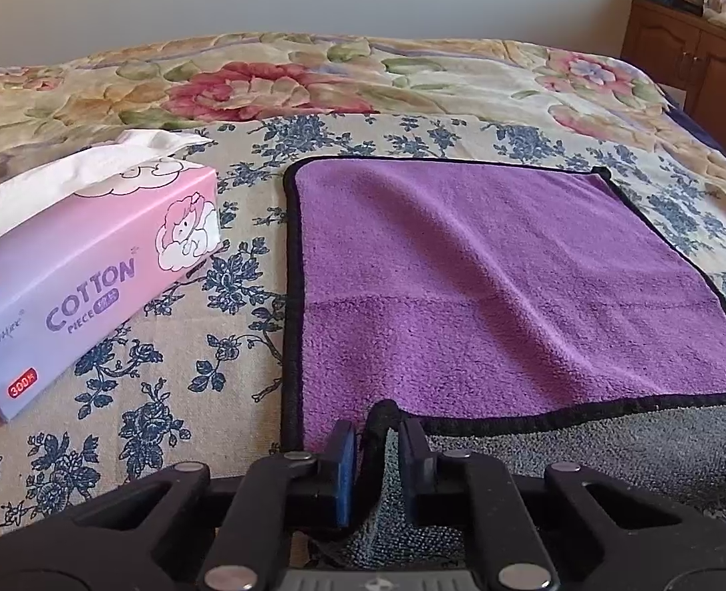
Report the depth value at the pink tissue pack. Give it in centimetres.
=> 19.0
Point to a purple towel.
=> x=497, y=282
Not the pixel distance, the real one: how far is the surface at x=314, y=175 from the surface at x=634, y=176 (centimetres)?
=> 34.9
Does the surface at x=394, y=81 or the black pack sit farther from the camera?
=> Not found
